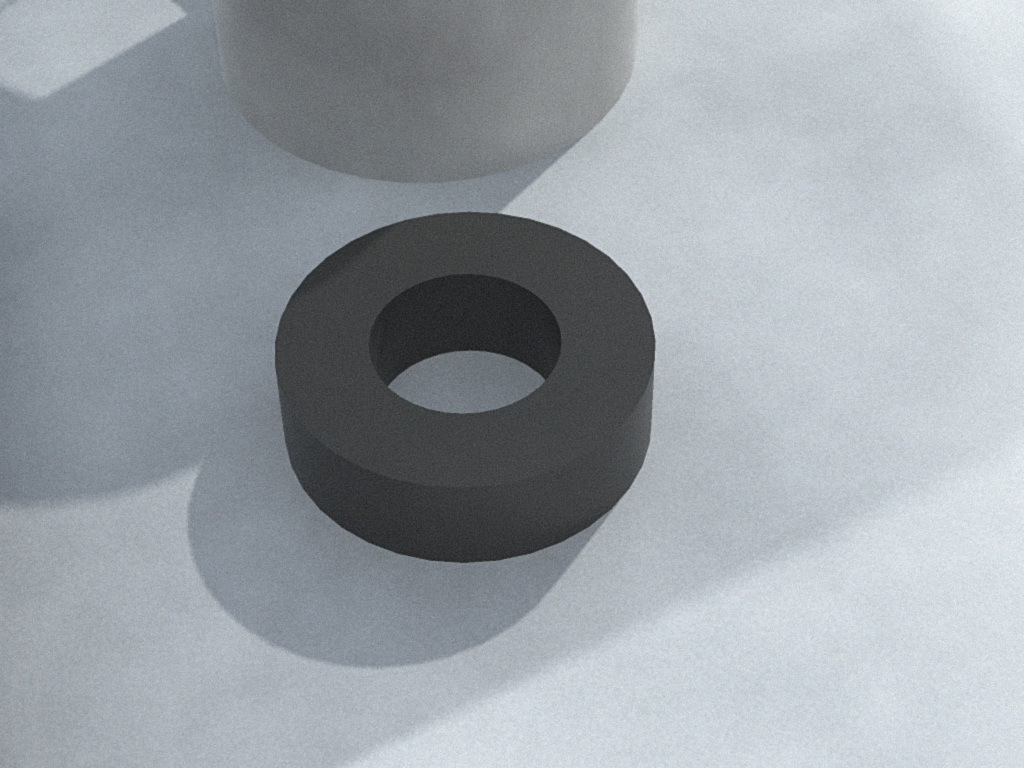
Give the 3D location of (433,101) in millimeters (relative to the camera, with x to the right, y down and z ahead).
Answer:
(-14, -52, 409)

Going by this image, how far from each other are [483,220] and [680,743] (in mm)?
102

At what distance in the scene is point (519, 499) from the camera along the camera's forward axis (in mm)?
351

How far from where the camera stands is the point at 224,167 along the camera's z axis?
42.7cm

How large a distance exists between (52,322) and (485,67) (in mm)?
91

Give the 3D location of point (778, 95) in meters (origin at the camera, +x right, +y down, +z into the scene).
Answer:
(0.053, -0.057, 0.439)

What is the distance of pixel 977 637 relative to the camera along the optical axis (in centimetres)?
35.0

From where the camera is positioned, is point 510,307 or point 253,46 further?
point 253,46

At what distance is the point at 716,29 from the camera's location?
45.4 centimetres

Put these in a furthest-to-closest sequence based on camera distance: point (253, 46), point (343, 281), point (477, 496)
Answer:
point (253, 46), point (343, 281), point (477, 496)

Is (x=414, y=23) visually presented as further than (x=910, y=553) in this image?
Yes

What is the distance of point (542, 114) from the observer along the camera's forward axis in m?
0.42

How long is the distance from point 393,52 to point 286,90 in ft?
0.09

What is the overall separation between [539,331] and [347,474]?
4.7cm

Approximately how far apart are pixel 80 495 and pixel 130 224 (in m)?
0.07

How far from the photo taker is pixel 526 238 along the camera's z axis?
38.5 centimetres

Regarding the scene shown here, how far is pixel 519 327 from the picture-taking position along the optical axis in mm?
385

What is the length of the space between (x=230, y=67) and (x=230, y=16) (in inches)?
0.61

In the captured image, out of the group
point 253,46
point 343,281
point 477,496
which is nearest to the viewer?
point 477,496

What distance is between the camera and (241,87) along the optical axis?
43.1cm

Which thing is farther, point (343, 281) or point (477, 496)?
point (343, 281)

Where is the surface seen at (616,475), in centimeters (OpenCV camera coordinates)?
(1.7, 1.5, 36.3)

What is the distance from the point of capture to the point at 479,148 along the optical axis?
419mm
